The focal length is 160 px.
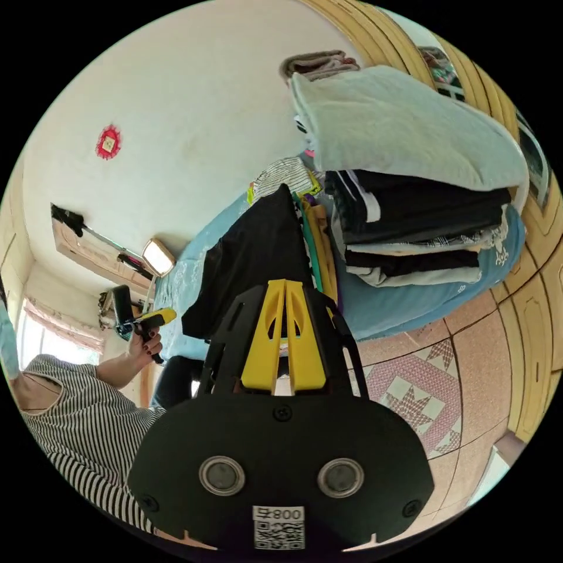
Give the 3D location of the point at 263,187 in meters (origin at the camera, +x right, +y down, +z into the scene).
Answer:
(-0.090, -0.477, 0.718)

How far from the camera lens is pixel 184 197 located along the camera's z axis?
1.024 m

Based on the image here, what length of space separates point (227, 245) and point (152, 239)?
4.735ft

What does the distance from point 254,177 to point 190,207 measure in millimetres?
562

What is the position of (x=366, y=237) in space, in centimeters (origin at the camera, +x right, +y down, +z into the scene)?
(13.6, -7.8, 24.0)

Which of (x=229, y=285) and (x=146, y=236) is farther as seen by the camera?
(x=146, y=236)

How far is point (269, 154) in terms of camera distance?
33.71 inches

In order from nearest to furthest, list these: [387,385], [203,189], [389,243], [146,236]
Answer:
[389,243] < [387,385] < [203,189] < [146,236]

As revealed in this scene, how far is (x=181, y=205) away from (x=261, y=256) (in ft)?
3.898

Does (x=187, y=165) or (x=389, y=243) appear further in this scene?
(x=187, y=165)

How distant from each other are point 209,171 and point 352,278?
112.5cm

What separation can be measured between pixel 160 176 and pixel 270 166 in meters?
0.811

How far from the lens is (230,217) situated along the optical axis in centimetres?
101.6

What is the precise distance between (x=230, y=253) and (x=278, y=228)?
0.148 m

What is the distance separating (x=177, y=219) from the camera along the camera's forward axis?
3.853 ft

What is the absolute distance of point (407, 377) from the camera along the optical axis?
0.626 m

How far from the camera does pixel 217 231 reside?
1.046 meters

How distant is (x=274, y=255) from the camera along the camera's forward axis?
332mm

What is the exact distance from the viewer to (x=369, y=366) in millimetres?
772

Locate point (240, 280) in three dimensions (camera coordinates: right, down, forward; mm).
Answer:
(-94, -11, 368)

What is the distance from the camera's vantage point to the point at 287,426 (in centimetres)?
4.0

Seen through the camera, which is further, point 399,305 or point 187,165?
point 187,165

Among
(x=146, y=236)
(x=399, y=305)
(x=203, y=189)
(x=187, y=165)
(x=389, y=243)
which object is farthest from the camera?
(x=146, y=236)
